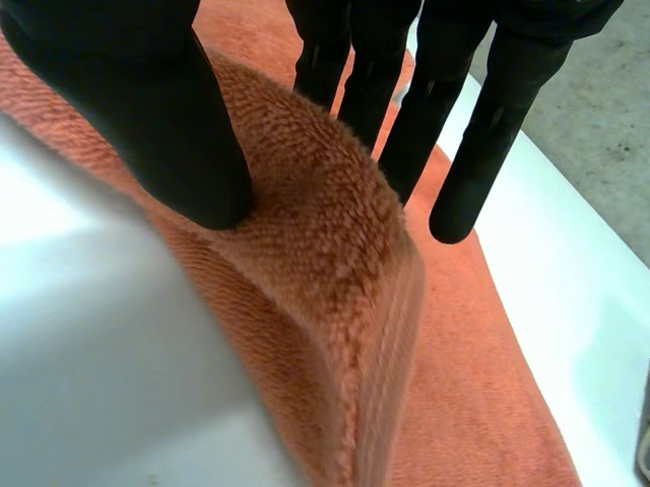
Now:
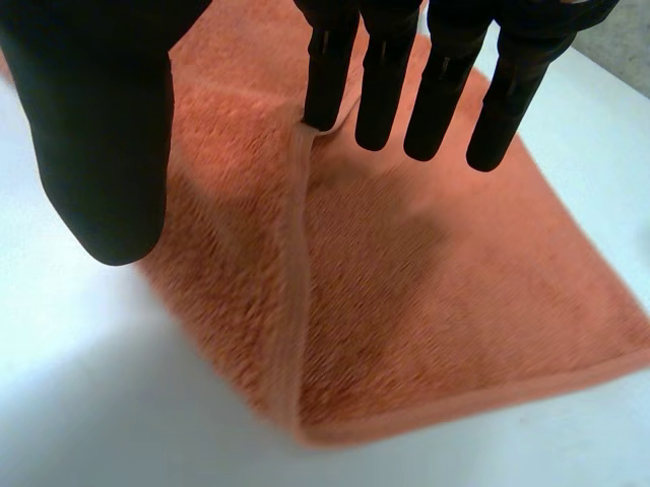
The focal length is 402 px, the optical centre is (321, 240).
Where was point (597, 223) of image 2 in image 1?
[538, 344]
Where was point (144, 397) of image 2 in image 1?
out of view
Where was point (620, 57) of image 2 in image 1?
[579, 169]
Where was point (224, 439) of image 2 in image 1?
out of view
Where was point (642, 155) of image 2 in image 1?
[587, 272]
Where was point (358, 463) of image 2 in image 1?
out of view
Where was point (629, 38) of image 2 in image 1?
[589, 154]
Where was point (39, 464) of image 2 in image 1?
out of view
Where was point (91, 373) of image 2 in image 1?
out of view
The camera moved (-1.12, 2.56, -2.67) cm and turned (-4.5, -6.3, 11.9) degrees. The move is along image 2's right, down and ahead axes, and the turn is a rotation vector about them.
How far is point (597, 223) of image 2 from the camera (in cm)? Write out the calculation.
Same point in image 1: (538, 344)
Lens distortion: small
Without the rotation = (538, 344) rotated by (4.5, 6.3, -11.9) degrees = (610, 263)
Disparity in y = 263 − 223 = 40 px
Pixels from centre = 263 − 240 = 23 px
Depth = (focal length × move down − pixels from centre × move ahead) ÷ disparity = (402 × 2.56 − 23 × (-2.67)) ÷ 40 = (1029.12 − (-61.41)) ÷ 40 = 1090.53 ÷ 40 = 27.3 cm
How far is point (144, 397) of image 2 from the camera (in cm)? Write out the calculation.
Same point in image 1: out of view, so can't triangulate
Depth ≈ 12.2 cm
